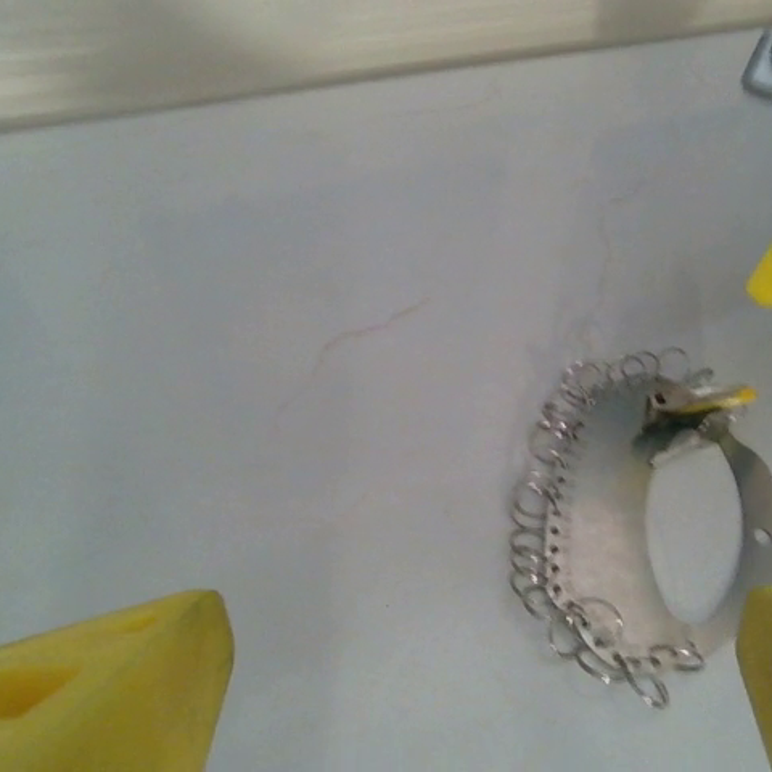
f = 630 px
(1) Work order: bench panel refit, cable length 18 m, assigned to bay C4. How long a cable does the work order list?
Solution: The work order lists a cable length of 18 m.
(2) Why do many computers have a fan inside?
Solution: The fan moves air through the computer to keep its parts from overheating.
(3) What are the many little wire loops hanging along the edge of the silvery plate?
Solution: Small metal rings
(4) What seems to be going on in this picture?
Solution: A gripper seems to be hovering over a surface near a metal plate, perhaps about to pick something up.
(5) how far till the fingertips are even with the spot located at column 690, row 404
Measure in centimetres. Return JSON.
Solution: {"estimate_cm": 24.3}
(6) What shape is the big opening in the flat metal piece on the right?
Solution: Roughly oval
